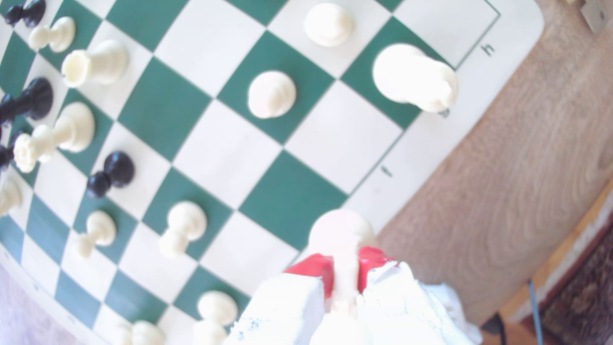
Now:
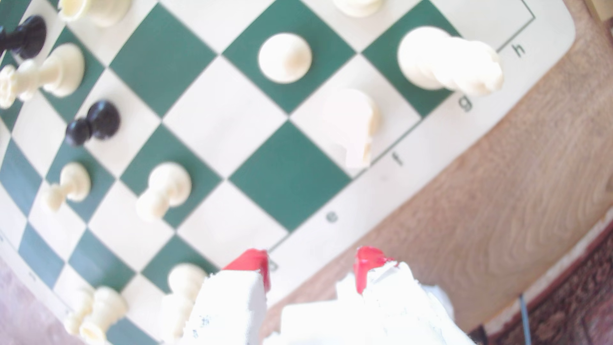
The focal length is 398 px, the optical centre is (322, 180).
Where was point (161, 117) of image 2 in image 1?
[171, 161]
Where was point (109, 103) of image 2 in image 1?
[122, 153]
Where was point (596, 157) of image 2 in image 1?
[583, 137]
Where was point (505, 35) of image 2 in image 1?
[472, 38]
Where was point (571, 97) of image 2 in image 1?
[548, 85]
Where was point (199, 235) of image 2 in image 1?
[220, 263]
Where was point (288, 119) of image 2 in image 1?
[283, 149]
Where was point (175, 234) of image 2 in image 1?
[198, 265]
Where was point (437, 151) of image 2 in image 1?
[423, 159]
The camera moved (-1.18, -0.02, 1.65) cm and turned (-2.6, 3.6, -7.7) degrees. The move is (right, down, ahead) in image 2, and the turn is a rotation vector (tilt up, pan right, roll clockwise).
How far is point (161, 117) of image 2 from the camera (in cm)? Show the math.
In image 1: (171, 161)
Lens distortion: too large to triangulate
Estimated depth ≈ 14.9 cm
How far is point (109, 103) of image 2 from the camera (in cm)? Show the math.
In image 1: (122, 153)
Lens distortion: too large to triangulate
Estimated depth ≈ 14.2 cm
